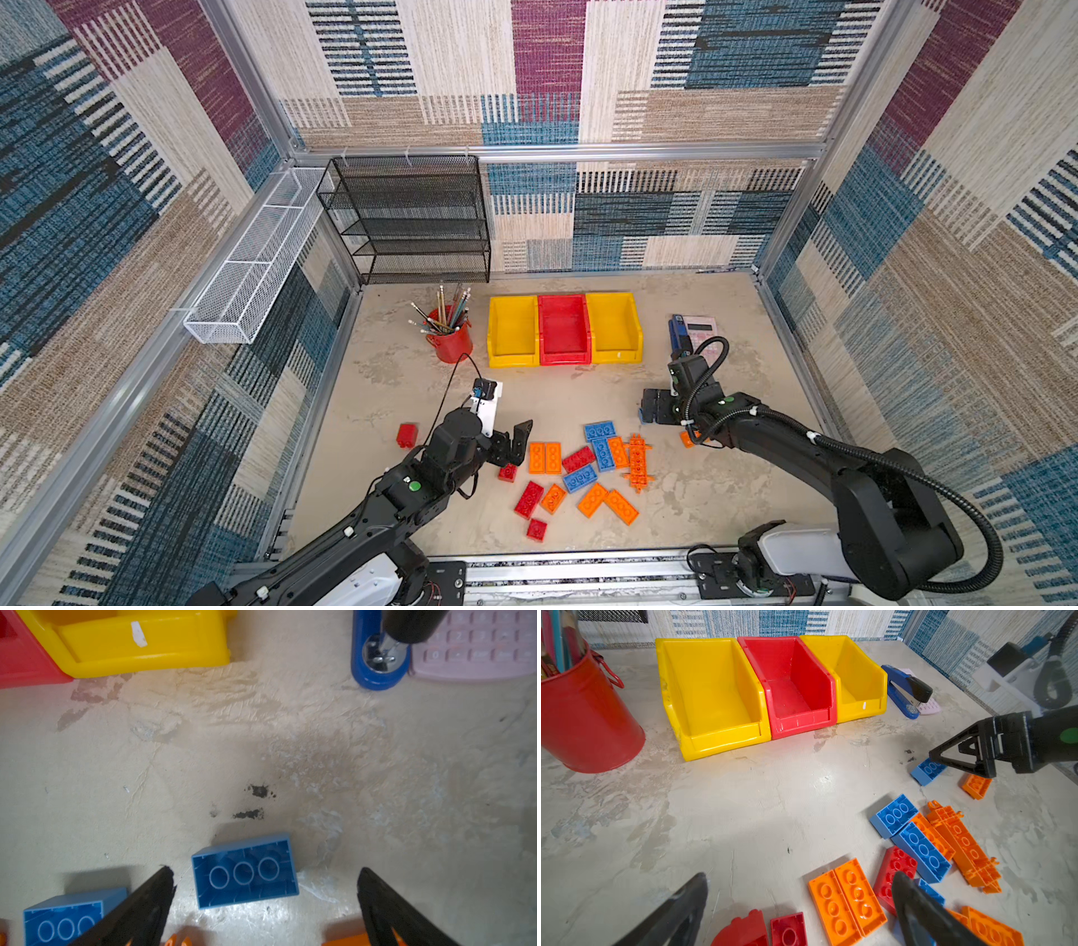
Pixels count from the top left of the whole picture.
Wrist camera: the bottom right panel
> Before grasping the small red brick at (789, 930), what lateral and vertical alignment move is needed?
0.8 cm left, 11.7 cm down
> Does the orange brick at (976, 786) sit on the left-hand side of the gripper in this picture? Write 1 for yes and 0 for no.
0
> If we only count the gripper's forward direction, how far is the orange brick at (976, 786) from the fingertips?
22.4 cm
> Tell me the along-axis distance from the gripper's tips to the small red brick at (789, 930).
3.5 cm
